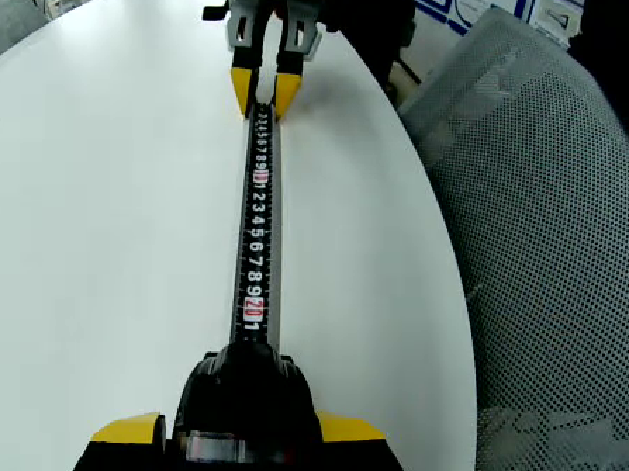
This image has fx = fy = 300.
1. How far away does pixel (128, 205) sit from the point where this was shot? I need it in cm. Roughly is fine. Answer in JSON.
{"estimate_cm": 19}
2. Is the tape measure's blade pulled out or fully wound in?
The blade is pulled out of its case.
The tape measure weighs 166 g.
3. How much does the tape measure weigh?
The tape measure weighs 166 g.
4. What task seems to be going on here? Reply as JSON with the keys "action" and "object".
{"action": "pulling out", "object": "tape measure"}
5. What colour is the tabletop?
White
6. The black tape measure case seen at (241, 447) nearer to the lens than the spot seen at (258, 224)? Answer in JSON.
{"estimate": true}
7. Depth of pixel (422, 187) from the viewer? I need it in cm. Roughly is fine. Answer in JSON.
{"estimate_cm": 26}
